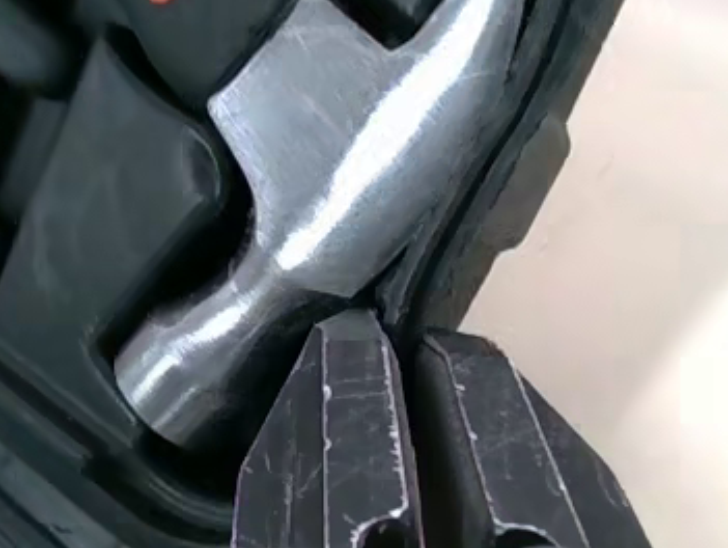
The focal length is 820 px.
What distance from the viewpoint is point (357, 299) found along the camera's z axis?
0.098m

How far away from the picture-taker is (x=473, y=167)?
9.0 cm

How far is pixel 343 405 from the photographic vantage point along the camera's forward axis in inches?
2.84

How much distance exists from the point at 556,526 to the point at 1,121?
0.097m

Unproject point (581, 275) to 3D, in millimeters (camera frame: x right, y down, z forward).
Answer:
(46, 0, 176)

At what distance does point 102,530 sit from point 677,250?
0.429 ft

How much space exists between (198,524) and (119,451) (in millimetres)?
14

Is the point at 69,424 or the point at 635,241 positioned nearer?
the point at 69,424

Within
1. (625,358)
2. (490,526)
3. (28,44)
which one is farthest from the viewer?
(625,358)

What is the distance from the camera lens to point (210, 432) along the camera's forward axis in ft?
0.330

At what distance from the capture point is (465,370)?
3.19 inches

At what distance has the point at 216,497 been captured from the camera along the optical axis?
10.2 cm

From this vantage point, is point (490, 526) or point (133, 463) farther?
point (133, 463)

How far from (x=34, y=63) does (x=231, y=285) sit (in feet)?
0.153

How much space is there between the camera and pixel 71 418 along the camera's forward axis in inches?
4.07

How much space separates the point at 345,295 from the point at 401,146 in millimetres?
19

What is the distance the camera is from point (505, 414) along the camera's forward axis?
2.82 inches

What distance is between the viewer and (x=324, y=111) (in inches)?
3.54

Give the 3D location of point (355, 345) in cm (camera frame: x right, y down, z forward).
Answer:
(-0.1, 0.7, 8.5)

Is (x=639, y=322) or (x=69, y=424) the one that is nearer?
(x=69, y=424)

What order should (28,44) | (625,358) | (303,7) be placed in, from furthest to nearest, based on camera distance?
(625,358), (28,44), (303,7)

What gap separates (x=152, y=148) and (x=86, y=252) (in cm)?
1.5

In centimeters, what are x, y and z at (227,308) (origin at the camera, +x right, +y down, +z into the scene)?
(-1.6, 0.4, 9.7)
